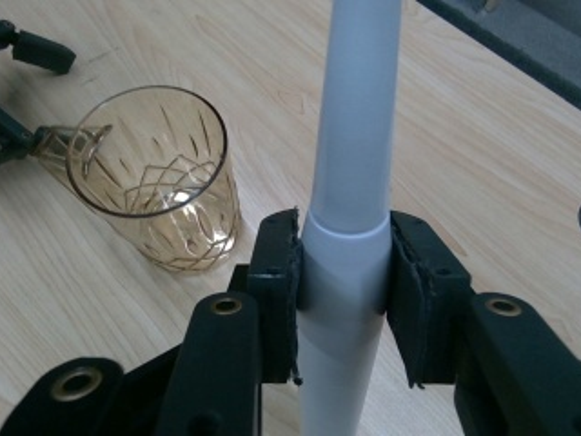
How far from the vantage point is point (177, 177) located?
279mm

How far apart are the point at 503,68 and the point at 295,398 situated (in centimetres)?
33.8

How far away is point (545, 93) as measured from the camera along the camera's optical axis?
0.345 meters

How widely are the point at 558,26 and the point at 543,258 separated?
136.8 cm

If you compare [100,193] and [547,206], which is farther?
[547,206]

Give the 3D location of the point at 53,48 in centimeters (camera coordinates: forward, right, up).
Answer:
(32.7, -19.3, 13.8)

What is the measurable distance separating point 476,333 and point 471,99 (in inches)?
12.94

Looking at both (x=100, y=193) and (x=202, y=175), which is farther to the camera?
(x=202, y=175)

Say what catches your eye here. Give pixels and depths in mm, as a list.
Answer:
- mug (153,171): 267 mm
- white rod (358,109): 72 mm

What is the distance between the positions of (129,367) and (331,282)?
0.671 feet

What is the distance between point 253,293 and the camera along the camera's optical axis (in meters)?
0.076

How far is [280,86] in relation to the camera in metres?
0.345

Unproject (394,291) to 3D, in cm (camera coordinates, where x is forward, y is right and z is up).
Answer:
(9.0, 2.4, -1.7)

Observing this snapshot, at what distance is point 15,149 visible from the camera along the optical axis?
0.260 metres

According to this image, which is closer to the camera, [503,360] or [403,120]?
[503,360]

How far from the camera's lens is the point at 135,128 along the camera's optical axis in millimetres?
230

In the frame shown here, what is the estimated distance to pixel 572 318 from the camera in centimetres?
25.7

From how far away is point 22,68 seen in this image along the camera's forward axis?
353mm
